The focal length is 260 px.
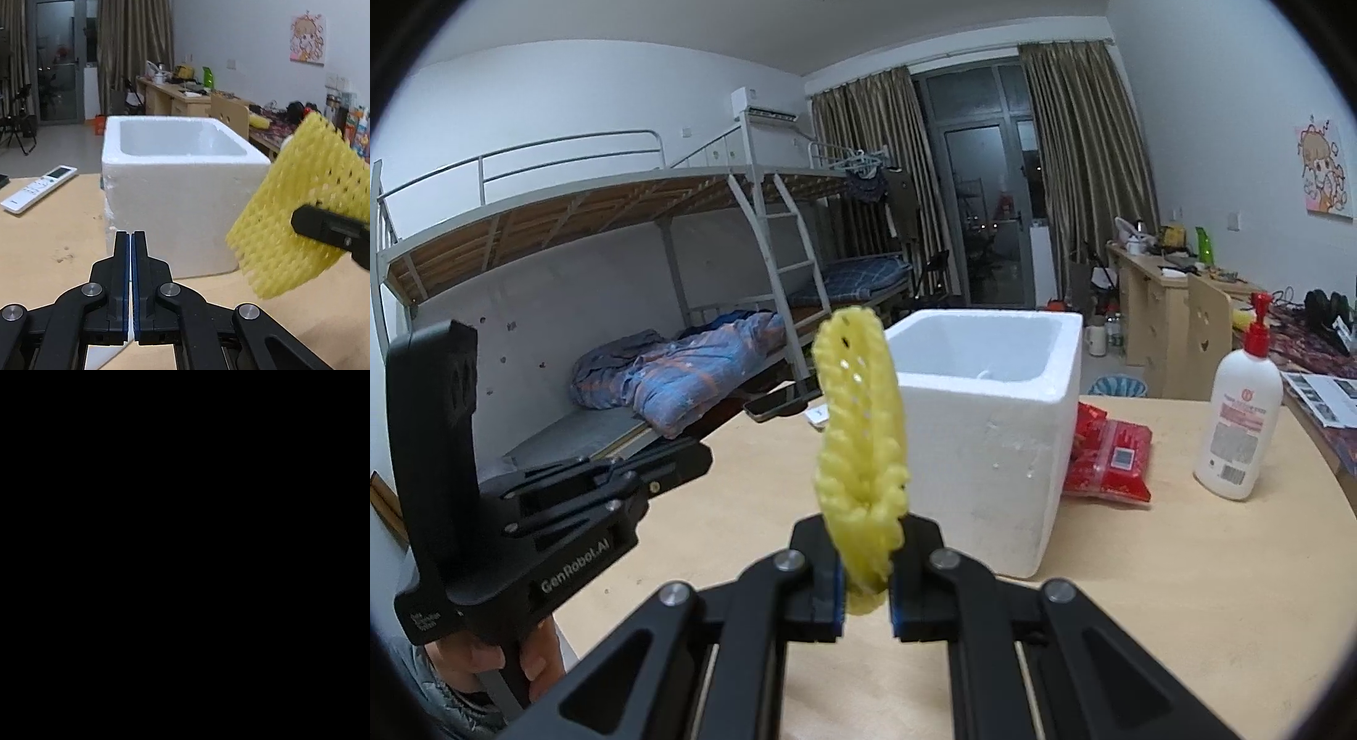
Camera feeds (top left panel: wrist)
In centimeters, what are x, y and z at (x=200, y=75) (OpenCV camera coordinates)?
(21.4, -120.0, 263.5)

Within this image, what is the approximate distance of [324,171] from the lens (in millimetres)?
127

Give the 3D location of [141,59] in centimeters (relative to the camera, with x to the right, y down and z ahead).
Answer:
(-55.1, -177.8, 325.7)

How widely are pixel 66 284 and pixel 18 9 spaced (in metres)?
3.778

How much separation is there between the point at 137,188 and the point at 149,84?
256.0 cm

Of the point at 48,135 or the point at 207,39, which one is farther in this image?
the point at 48,135

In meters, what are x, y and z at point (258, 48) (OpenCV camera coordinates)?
(0.598, -0.994, 1.675)

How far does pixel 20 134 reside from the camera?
2.779 metres

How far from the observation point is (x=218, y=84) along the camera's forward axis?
2324 millimetres

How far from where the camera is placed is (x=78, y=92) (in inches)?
130.11

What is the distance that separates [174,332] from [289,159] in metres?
0.111

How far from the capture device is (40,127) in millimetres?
3261

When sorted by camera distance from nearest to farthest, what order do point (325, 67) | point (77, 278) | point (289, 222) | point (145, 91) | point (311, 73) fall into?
point (289, 222) < point (77, 278) < point (325, 67) < point (311, 73) < point (145, 91)

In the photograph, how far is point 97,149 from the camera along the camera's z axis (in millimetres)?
2646

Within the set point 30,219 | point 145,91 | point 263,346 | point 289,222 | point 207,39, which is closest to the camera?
point 263,346

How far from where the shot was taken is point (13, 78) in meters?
2.677

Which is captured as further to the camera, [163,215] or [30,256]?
[30,256]

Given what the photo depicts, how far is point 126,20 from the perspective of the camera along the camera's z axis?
2948mm

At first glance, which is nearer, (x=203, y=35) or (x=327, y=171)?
(x=327, y=171)

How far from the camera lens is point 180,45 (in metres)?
3.059

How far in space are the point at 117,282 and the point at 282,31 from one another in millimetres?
1803

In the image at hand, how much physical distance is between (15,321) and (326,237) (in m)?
0.142

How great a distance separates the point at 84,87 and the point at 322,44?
313.8 centimetres
